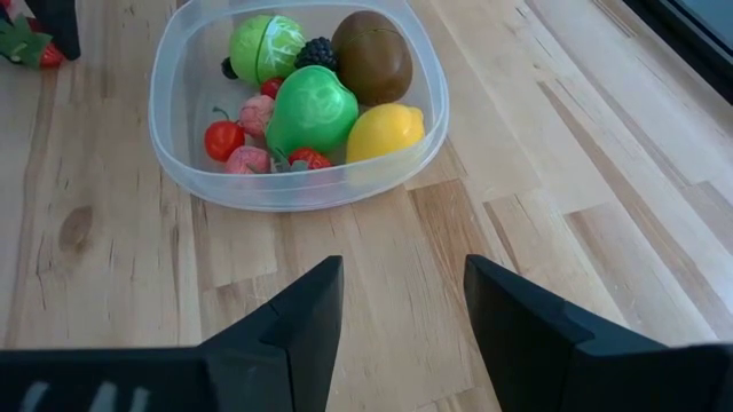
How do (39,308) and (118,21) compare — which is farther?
(118,21)

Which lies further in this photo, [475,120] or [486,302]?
[475,120]

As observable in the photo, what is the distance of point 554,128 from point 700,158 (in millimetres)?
103

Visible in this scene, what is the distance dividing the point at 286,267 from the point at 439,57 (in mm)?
208

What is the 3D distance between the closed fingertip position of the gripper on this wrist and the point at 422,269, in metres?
0.106

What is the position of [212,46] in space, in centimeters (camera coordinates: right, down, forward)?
(-12.6, -12.6, 28.9)

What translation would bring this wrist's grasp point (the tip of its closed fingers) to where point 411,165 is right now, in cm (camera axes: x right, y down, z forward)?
(1.1, -4.2, 9.8)

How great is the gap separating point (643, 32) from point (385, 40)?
0.261 m

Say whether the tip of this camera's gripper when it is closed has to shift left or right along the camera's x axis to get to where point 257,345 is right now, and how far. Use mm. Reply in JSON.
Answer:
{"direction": "left", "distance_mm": 29}

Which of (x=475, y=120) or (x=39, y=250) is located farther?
(x=475, y=120)

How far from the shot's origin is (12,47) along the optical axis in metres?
0.262

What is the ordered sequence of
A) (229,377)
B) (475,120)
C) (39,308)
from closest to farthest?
1. (229,377)
2. (39,308)
3. (475,120)

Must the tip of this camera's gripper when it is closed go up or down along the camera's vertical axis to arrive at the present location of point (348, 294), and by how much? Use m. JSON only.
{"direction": "down", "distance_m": 0.029}

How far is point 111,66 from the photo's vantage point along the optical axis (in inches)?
11.08

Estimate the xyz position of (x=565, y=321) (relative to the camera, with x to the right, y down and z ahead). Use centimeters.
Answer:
(3.4, 2.0, 6.6)

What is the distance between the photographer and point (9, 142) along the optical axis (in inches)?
9.59

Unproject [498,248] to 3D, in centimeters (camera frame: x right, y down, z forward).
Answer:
(7.4, 2.4, 22.1)

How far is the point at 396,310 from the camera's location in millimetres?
201

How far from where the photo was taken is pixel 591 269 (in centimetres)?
21.7

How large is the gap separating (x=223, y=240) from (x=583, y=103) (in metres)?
0.276

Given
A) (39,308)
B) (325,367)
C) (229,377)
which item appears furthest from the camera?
(39,308)

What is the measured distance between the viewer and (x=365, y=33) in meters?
0.234

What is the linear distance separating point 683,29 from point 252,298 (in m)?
0.406

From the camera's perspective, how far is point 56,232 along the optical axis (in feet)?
0.703

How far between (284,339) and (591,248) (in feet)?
0.716

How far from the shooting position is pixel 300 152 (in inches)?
8.45

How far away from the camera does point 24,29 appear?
0.260 metres
